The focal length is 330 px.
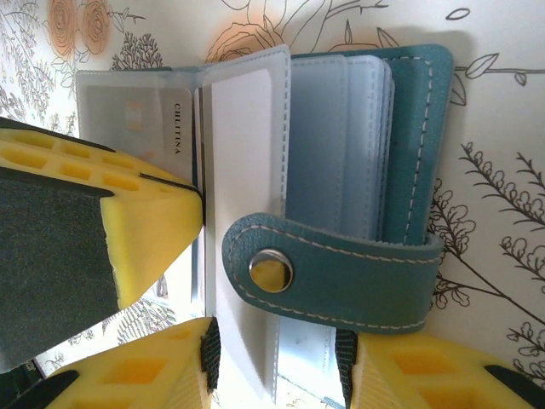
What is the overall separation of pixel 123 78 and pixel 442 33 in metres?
0.11

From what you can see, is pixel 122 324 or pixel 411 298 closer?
pixel 411 298

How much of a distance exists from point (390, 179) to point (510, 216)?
1.02 inches

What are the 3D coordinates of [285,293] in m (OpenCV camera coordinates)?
(0.002, 0.020, 0.073)

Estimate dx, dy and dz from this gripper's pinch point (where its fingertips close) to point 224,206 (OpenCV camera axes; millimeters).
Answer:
(-16, -35, 6)

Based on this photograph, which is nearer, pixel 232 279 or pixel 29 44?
pixel 232 279

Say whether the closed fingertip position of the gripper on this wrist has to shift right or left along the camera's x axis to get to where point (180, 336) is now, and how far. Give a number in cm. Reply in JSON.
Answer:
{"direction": "left", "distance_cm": 2.3}

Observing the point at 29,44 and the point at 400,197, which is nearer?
the point at 400,197

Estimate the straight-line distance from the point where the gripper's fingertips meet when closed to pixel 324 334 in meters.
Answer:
0.01

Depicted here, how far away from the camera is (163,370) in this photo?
0.206 ft

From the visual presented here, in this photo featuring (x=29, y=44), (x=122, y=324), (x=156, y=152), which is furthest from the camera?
(x=29, y=44)

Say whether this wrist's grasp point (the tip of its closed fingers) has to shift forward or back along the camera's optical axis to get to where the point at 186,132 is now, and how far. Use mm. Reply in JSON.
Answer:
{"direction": "forward", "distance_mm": 21}

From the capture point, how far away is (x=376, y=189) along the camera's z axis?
77 mm

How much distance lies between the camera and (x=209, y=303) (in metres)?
0.12

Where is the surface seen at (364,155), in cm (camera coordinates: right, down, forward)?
(2.0, -1.1, 7.6)

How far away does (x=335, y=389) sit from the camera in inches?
3.99

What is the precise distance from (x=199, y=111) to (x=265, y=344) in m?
0.07

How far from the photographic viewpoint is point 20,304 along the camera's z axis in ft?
0.26

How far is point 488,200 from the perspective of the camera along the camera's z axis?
72mm

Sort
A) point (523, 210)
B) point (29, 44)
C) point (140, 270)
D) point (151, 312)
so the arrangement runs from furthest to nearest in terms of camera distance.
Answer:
point (29, 44), point (151, 312), point (140, 270), point (523, 210)

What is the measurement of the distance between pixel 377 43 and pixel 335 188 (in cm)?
3.8

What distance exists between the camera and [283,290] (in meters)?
0.07

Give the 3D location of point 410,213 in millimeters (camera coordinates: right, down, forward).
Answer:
(32, 2, 78)

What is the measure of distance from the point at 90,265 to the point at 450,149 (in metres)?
0.09

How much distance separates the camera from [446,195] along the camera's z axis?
0.254 feet

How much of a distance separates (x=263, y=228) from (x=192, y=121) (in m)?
0.06

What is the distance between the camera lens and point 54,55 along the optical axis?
0.20m
